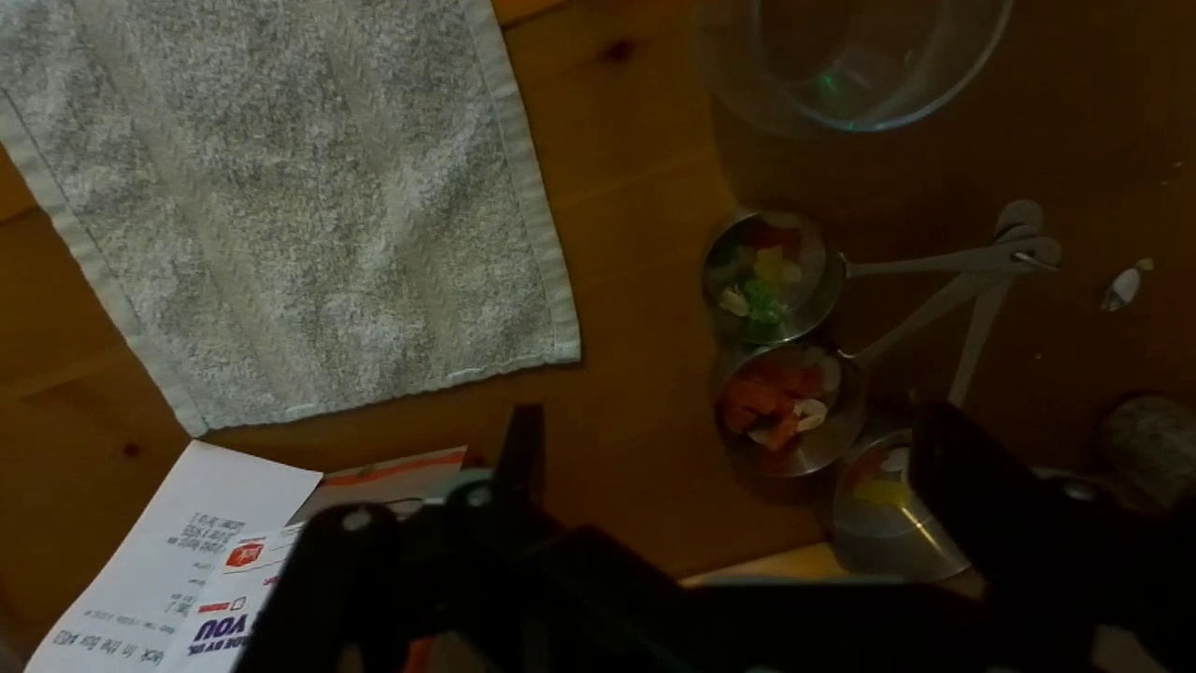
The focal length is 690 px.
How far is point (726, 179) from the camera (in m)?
0.32
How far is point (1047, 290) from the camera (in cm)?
33.5
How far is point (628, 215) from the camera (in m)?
0.32
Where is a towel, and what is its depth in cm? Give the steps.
Pixel: (308, 215)
Edge pixels: (57, 230), (529, 129)
Apparent span = √((529 − 57)² + (230 − 129)²) = 483 px
True span ≈ 23.3 cm
Depth = focal length × true span / apparent span = 690 × 23.3 / 483 = 33.3 cm
